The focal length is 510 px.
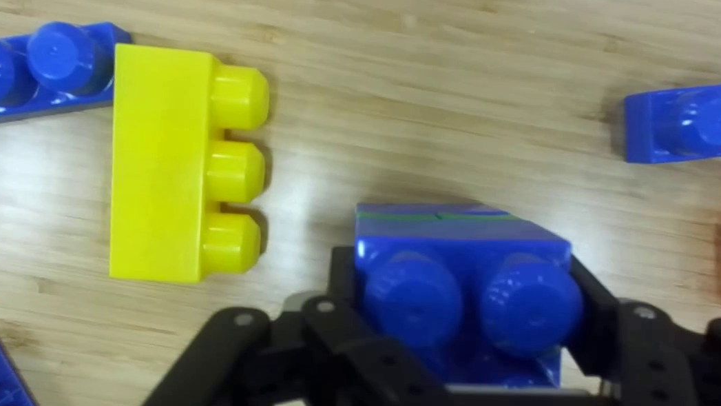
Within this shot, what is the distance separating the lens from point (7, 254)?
24.8 cm

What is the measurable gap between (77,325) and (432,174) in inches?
7.54

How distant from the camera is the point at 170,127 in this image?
21.1 cm

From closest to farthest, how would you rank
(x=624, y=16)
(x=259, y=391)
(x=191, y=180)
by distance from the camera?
(x=259, y=391) → (x=191, y=180) → (x=624, y=16)

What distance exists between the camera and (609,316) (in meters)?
0.127

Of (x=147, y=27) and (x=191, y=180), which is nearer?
(x=191, y=180)

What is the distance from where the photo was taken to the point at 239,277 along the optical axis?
24.9cm

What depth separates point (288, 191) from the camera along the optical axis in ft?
0.800

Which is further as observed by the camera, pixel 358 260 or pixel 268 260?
pixel 268 260

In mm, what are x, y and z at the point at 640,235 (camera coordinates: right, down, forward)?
(138, 16, 246)

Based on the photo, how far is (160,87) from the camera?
0.683ft

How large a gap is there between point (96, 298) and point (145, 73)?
117mm

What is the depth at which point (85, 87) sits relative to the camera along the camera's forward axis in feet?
0.681

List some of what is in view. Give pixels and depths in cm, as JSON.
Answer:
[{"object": "yellow brick", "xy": [158, 165], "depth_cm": 21.2}]

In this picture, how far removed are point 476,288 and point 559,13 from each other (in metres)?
0.158

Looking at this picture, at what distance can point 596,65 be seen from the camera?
23.7cm

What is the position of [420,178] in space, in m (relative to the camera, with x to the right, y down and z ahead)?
(0.029, -0.012, 0.243)

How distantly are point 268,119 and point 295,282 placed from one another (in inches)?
3.14
